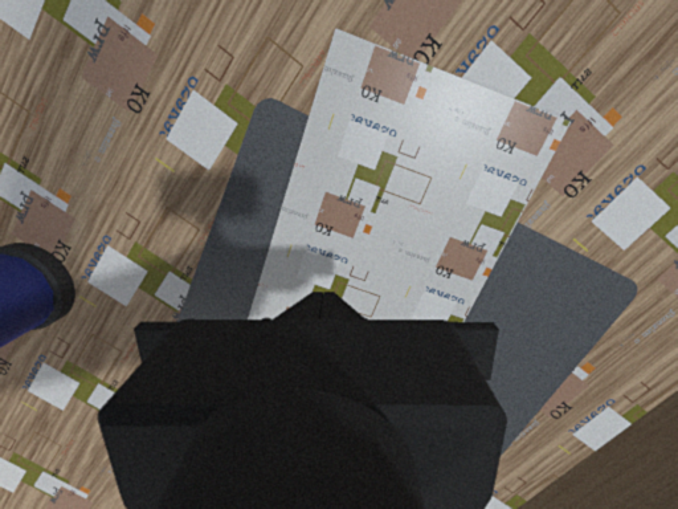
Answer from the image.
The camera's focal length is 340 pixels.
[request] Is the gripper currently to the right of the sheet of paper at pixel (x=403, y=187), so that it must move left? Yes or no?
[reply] No
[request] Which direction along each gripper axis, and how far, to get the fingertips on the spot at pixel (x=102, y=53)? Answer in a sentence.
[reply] The move that takes the tool tip to the spot at pixel (x=102, y=53), in its own frame, is 19.3 centimeters left, 14.1 centimeters up and 16.8 centimeters forward.
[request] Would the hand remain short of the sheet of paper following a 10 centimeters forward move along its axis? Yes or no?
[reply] Yes
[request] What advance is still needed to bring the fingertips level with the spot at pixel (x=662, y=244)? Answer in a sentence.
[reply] Looking down the gripper's axis, the fingertips are behind the spot at pixel (x=662, y=244) by 15.0 centimeters.
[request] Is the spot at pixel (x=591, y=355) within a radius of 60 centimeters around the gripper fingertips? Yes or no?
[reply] Yes
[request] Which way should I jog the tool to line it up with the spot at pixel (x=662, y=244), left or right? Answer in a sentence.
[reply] With respect to the fingers, the spot at pixel (x=662, y=244) is located on the right.
